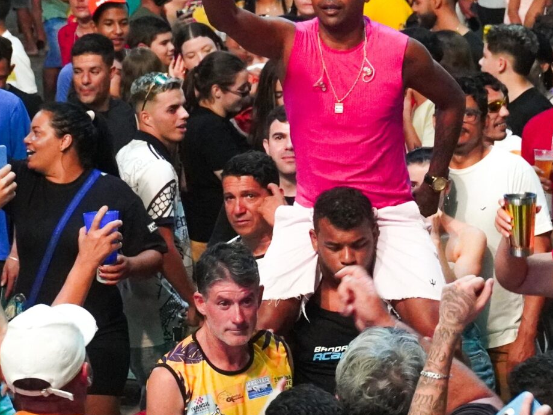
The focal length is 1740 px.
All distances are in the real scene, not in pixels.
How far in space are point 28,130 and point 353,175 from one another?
2792 mm

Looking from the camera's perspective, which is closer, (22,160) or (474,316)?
(474,316)

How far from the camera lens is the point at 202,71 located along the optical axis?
27.4 feet

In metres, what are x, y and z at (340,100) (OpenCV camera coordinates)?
(0.23, -0.38, 6.24)

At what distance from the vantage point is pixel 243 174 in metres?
6.96

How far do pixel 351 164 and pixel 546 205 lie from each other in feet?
4.17

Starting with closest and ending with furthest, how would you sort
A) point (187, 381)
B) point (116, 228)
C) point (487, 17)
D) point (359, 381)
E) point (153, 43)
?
point (359, 381) → point (187, 381) → point (116, 228) → point (153, 43) → point (487, 17)

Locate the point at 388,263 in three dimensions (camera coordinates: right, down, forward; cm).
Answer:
(39, 20, 614)

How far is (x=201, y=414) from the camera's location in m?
5.39

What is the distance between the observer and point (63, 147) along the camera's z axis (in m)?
6.79

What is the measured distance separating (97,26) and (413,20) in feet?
6.28

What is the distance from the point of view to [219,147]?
826 cm

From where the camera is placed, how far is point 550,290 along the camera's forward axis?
20.9 feet

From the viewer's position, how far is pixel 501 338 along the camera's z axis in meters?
7.19

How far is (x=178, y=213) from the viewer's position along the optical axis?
25.4 ft

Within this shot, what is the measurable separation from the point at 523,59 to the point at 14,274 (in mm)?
2932

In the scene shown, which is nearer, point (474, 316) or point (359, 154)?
point (474, 316)

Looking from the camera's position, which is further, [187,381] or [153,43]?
[153,43]

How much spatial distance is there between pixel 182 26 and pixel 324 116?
3487 millimetres

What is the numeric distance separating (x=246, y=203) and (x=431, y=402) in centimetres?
278

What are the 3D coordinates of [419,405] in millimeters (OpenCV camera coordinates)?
(354, 489, 4290)

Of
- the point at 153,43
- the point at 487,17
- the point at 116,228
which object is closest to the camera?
the point at 116,228

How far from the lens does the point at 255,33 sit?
622 centimetres
